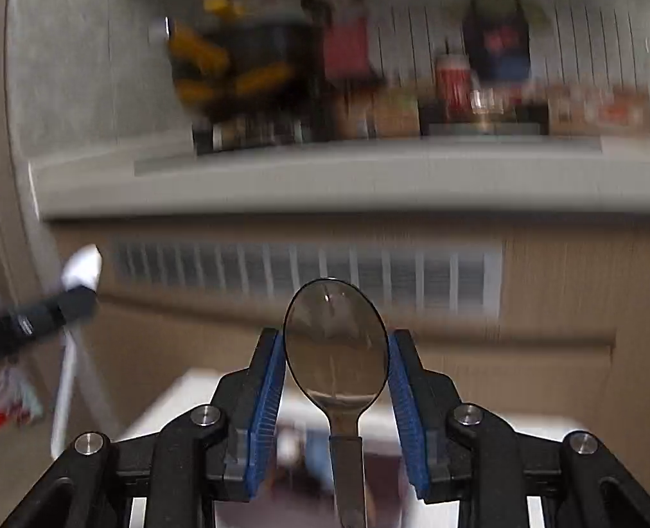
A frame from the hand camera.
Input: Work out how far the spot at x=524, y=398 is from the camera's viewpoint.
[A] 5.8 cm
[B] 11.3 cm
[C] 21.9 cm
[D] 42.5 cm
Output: D
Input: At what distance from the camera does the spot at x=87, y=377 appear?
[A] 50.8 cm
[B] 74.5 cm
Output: B
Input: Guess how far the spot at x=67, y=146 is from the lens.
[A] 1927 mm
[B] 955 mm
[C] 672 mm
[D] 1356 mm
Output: C
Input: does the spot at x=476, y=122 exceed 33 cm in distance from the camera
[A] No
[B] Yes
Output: B
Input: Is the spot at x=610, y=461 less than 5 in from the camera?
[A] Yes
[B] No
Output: A
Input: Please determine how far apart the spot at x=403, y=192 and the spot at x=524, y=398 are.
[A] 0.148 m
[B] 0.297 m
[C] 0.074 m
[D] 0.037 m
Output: B
